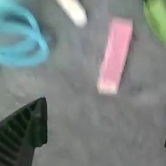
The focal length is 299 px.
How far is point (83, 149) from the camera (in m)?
0.27
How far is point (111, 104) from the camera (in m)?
0.26
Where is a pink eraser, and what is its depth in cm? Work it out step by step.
Location: (115, 55)
Endpoints: (106, 94), (123, 18)
Size in the image = √((123 - 106)² + (94 - 18)²) = 78 px
Real size ≈ 6.5 cm
Depth = focal length · real size / size in the image = 299 · 6.5 / 78 = 24.9 cm
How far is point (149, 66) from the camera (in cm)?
25.2
